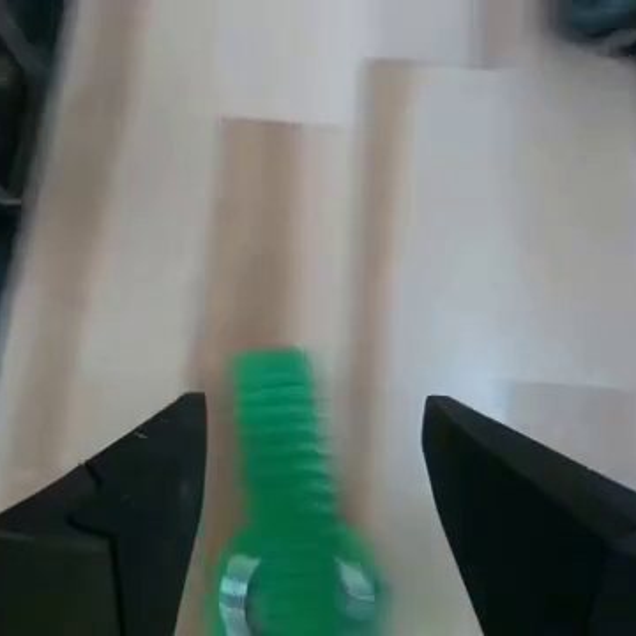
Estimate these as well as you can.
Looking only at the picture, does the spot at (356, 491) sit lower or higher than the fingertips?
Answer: Lower
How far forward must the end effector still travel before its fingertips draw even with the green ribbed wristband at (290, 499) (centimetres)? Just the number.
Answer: 1.6
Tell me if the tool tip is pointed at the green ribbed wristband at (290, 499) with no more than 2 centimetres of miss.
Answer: Nope
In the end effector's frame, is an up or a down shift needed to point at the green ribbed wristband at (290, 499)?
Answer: down
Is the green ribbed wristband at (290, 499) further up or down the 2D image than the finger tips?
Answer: Down
